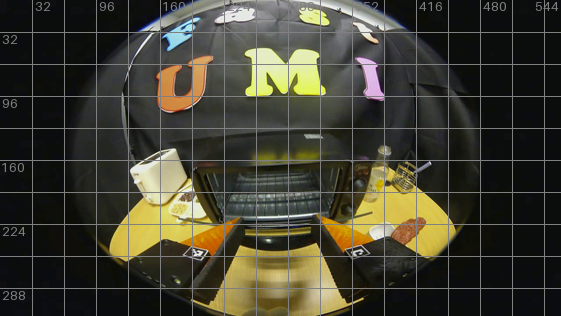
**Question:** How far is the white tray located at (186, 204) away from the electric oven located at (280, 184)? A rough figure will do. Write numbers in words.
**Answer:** three hundred six millimetres

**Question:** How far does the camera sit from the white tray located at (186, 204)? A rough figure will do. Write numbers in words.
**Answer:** three hundred forty-five millimetres

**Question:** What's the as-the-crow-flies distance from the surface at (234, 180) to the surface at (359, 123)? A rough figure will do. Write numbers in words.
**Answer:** six hundred seven millimetres

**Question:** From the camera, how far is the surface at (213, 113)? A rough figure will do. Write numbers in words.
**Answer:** four hundred ninety-five millimetres

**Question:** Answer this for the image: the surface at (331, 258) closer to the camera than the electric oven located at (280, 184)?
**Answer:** yes

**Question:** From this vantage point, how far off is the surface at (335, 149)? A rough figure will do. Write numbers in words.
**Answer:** two hundred fifty-eight millimetres

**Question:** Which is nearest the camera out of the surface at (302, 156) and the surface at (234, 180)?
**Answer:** the surface at (302, 156)

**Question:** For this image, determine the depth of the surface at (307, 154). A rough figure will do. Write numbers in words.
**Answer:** two hundred forty-four millimetres

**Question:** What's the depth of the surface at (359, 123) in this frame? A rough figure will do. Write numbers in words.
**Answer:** five hundred sixty-nine millimetres

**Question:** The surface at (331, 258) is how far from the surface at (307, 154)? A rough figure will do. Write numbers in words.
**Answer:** one hundred ninety-five millimetres

